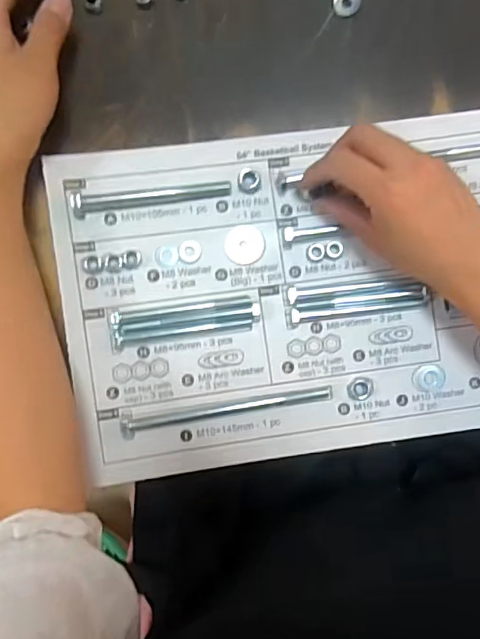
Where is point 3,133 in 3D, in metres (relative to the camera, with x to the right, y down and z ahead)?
(-0.146, -0.116, 0.342)

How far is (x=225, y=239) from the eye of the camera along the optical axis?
1.287ft

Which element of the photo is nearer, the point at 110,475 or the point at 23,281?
the point at 23,281

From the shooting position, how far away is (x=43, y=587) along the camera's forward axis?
26.0 centimetres

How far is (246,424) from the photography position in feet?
1.27

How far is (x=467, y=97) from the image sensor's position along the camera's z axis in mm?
392

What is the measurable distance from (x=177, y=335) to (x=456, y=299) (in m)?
0.20

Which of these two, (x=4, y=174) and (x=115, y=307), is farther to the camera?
(x=115, y=307)

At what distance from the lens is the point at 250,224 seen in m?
0.39

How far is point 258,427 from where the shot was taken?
0.39 meters

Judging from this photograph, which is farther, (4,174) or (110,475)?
(110,475)

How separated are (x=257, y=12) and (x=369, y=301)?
0.24 m

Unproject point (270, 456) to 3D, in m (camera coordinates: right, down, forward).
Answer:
(0.024, 0.104, 0.388)

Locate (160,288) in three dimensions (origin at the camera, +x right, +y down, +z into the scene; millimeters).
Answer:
(-58, -23, 391)

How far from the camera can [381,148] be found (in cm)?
32.1

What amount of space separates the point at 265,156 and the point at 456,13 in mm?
187

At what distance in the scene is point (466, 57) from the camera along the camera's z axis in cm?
39.3

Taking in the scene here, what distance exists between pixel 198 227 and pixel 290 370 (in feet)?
0.42

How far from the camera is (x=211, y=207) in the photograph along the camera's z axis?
0.39 meters

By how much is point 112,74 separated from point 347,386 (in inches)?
11.51

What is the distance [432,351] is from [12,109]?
331 millimetres
